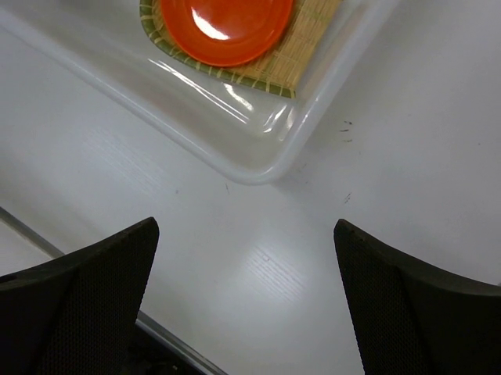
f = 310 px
The gap between the jaw tips and the orange plate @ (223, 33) is about 279 millimeters.
The tan woven bamboo tray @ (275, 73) sits 251 millimeters from the gripper's fingertips.
